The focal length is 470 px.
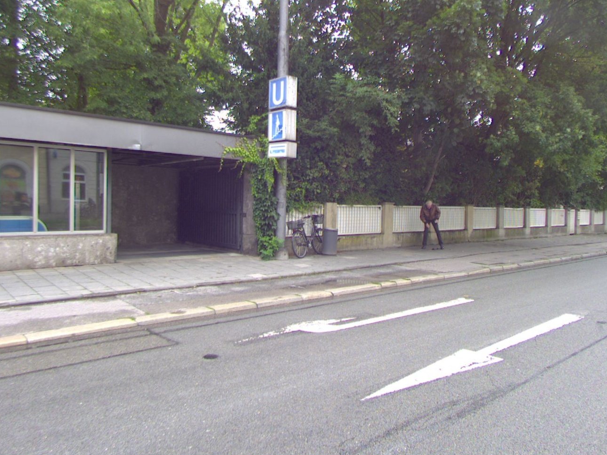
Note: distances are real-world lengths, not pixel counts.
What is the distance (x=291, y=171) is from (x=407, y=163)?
16.6ft

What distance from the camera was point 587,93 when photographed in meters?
17.2

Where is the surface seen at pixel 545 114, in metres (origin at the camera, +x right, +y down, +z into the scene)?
(7.89, -3.55, 15.40)

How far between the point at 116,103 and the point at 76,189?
118 inches

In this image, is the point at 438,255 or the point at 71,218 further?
the point at 438,255

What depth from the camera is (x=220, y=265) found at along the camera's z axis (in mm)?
10591

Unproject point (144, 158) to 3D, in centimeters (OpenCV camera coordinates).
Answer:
(-487, -202, 1410)

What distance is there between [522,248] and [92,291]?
15.5 m

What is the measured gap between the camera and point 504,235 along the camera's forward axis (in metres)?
21.7

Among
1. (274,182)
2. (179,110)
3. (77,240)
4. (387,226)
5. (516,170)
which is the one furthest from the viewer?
(516,170)

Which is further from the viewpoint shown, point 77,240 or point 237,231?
point 237,231

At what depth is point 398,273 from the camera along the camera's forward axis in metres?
10.9

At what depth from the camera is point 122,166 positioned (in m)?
14.0

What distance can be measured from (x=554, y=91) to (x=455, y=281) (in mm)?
8749

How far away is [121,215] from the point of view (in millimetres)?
14094

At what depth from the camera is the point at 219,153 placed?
36.4ft

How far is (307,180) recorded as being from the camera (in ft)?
43.4

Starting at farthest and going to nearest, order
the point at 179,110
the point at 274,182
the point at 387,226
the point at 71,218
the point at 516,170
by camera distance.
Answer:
1. the point at 516,170
2. the point at 387,226
3. the point at 179,110
4. the point at 274,182
5. the point at 71,218

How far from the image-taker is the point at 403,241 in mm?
16513

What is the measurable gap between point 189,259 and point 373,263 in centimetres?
458

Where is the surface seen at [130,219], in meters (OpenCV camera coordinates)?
(-5.35, -0.25, 14.31)

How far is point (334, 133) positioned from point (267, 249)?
392 cm

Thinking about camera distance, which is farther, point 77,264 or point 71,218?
point 71,218
